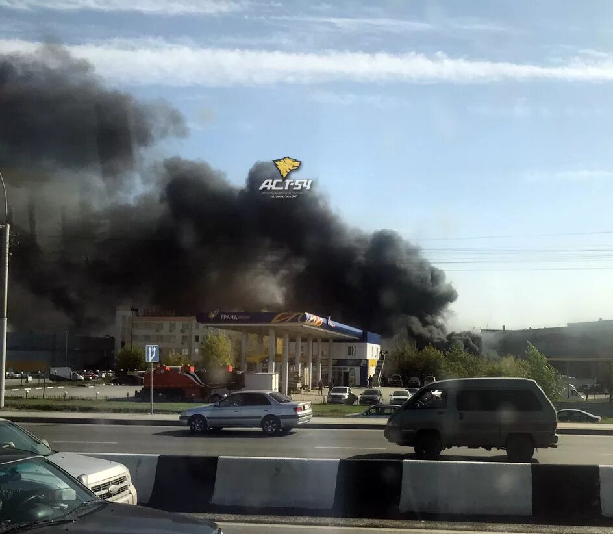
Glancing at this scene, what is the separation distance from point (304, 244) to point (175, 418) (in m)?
49.0

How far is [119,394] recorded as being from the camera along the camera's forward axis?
43.6m

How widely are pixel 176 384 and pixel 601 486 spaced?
32198mm

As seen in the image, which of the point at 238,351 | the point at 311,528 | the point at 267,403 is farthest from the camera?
the point at 238,351

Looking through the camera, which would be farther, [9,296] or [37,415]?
[9,296]

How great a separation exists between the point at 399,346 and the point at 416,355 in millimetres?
12269

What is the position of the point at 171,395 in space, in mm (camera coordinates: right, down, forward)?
(-7452, 7129, 38125)

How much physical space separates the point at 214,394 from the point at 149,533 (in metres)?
33.2

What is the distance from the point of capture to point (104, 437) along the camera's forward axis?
1708cm

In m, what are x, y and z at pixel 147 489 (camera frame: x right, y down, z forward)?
(-2.00, 2.80, 8.68)

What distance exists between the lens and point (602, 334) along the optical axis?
79.4m

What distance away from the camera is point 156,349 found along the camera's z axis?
2514 cm

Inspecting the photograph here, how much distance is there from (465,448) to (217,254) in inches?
1999

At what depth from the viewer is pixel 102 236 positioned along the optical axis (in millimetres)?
56812

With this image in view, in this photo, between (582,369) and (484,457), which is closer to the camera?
(484,457)

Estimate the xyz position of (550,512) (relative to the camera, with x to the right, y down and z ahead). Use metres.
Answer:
(2.81, 2.83, 7.95)

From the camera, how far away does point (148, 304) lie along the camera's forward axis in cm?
7125

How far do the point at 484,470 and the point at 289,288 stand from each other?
214 ft

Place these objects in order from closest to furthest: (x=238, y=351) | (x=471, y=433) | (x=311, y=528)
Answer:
(x=311, y=528), (x=471, y=433), (x=238, y=351)

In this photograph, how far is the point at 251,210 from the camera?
222ft

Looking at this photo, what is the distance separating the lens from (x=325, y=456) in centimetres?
1383

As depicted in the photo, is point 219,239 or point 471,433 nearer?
point 471,433

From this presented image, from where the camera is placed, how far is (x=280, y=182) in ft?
220
